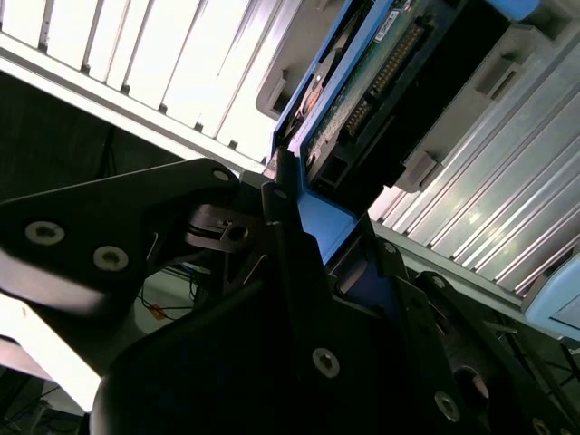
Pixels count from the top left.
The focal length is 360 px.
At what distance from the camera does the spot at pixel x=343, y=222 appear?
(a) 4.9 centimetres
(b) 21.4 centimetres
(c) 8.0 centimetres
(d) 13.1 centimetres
d
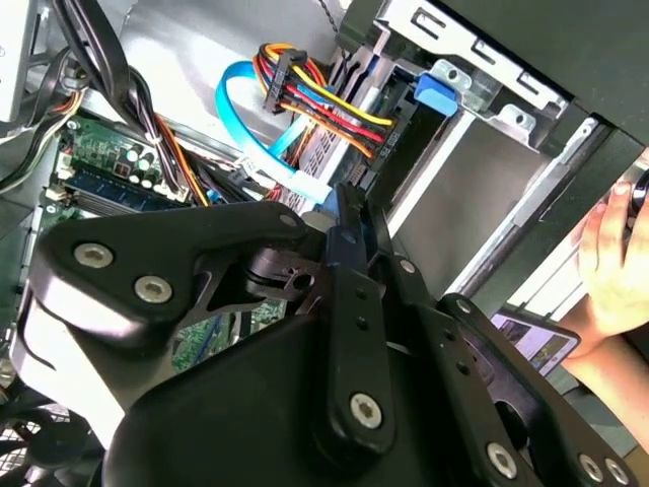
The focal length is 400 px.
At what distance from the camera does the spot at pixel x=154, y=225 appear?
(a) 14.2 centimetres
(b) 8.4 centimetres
b
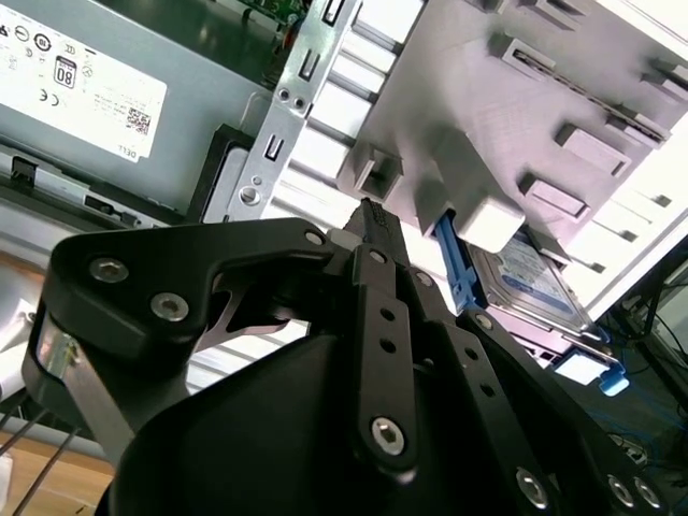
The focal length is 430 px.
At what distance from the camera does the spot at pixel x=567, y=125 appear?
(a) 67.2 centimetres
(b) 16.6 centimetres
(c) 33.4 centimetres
c
